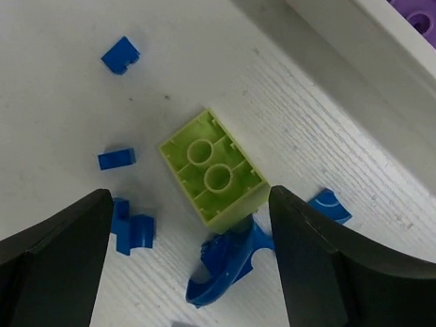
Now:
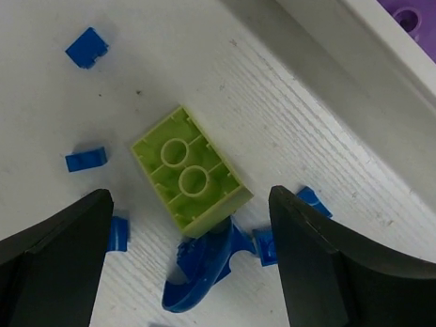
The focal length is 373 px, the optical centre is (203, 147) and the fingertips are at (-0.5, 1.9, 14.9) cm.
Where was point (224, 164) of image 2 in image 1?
[247, 161]
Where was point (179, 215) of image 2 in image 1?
[203, 210]
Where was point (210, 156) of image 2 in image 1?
[234, 154]
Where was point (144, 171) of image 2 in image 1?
[171, 169]
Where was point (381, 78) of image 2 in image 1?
[397, 79]
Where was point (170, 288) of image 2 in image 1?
[193, 286]
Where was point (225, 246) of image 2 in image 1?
[248, 242]
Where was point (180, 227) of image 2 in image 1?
[205, 221]
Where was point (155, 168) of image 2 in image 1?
[181, 167]
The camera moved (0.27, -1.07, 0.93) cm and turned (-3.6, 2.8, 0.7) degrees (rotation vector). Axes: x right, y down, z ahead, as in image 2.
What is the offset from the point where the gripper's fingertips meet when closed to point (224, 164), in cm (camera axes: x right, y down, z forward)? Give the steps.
Same point in image 1: (247, 161)
Lens distortion: small
Without the rotation = (247, 161) rotated by (3.6, -2.8, -0.7) degrees = (229, 137)
Shift in y = 137 − 164 = -27 px
Pixels from centre = 137 − 147 = -10 px
Depth = (focal length × move down − pixels from centre × move ahead) / shift = (373 × (-1.07) − (-10) × 0.93) / (-27) = (-399.11 − (-9.3)) / (-27) = -389.81 / (-27) = 14.4 cm
Right of the camera = (x − centre x) × depth / focal length = (224 − 203) × 14.4 / 373 = 0.8 cm
Down from the camera = (y − centre y) × depth / focal length = (164 − 147) × 14.4 / 373 = 0.7 cm
From the fingertips = (right, down, depth) − fingertips = (0.8, 0.7, 14.4) − (-0.5, 1.9, 14.9) = (1.3, -1.2, -0.5) cm
Is that point where the fingertips would close? maybe
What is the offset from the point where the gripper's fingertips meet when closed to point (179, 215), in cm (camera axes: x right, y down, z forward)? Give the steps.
Same point in image 1: (203, 210)
Lens distortion: small
Without the rotation = (203, 210) rotated by (3.6, -2.8, -0.7) degrees = (185, 186)
Shift in y = 186 − 215 = -29 px
Pixels from centre = 186 − 147 = 39 px
Depth = (focal length × move down − pixels from centre × move ahead) / shift = (373 × (-1.07) − 39 × 0.93) / (-29) = (-399.11 − 36.27) / (-29) = -435.38 / (-29) = 15.0 cm
Right of the camera = (x − centre x) × depth / focal length = (179 − 203) × 15.0 / 373 = -1.0 cm
Down from the camera = (y − centre y) × depth / focal length = (215 − 147) × 15.0 / 373 = 2.7 cm
From the fingertips = (right, down, depth) − fingertips = (-1.0, 2.7, 15.0) − (-0.5, 1.9, 14.9) = (-0.5, 0.8, 0.1) cm
Is that point where the fingertips would close? yes
